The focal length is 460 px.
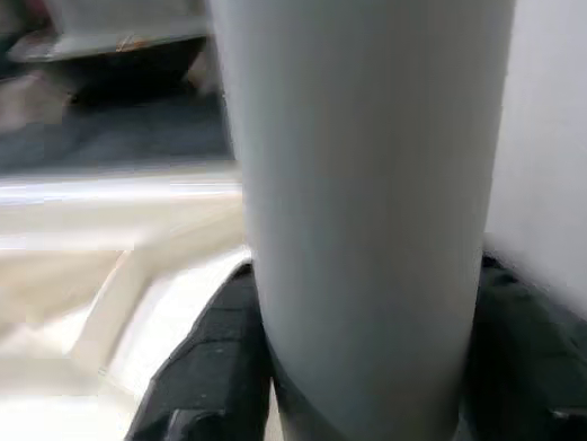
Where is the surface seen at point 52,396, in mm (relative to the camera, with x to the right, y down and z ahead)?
(-131, 96, 252)

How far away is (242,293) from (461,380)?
1.52 inches

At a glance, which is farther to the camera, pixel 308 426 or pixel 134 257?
pixel 134 257

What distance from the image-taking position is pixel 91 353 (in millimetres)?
278

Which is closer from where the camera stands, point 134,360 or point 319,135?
point 319,135

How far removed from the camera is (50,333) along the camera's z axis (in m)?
0.294

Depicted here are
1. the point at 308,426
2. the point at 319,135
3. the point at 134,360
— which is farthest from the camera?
the point at 134,360

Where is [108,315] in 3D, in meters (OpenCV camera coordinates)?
(-0.120, 0.062, 0.300)

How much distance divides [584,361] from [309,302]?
0.040m

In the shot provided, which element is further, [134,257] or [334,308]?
[134,257]

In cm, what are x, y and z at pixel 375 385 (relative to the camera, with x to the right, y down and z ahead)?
(1.2, 2.3, 6.3)

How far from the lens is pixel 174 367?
0.211 feet

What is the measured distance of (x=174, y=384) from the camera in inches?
2.42

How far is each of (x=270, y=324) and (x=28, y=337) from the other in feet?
0.927

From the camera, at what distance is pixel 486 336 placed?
0.227 ft

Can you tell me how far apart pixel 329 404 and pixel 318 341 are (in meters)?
0.012

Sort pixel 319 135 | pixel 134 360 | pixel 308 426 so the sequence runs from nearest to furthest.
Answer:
pixel 319 135
pixel 308 426
pixel 134 360

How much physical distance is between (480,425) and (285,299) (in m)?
0.039

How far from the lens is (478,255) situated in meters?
0.061

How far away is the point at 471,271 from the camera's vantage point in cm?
6.1

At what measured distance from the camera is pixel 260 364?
0.071m

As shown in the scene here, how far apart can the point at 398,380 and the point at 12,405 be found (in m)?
0.261

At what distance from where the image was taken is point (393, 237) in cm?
5.4
